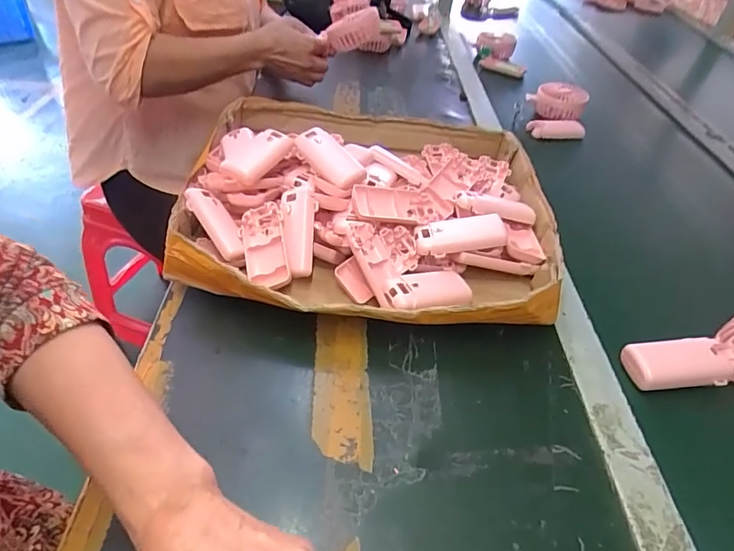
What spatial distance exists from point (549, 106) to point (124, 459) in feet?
3.007

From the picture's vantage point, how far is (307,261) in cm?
48.1

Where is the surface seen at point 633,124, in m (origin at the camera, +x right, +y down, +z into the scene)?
(0.739, -0.421, 1.387)

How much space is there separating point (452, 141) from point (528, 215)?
0.749 feet

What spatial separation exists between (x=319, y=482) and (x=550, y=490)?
7.05 inches

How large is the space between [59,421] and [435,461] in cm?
26.6

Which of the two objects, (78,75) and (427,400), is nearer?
(427,400)

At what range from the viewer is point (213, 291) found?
46.9 cm

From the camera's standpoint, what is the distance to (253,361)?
44.9 cm

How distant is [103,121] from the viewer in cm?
82.6

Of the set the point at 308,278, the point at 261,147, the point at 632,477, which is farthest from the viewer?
the point at 261,147

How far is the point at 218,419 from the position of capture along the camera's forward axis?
0.398 m

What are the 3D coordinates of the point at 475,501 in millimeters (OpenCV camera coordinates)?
(81, 169, 368)

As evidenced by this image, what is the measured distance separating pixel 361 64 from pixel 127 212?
23.81 inches

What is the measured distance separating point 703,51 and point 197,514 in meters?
2.011

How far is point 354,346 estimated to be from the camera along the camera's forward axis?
463 millimetres

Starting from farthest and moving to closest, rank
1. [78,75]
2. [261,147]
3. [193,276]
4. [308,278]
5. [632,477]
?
[78,75] > [261,147] > [308,278] > [193,276] > [632,477]

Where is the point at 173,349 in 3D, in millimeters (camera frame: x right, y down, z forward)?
(-179, 68, 439)

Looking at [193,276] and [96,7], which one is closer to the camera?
[193,276]

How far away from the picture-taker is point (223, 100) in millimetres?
885

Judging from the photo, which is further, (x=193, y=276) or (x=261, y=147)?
(x=261, y=147)

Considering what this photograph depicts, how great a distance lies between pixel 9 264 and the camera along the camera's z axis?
11.50 inches

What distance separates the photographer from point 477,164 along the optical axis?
645mm
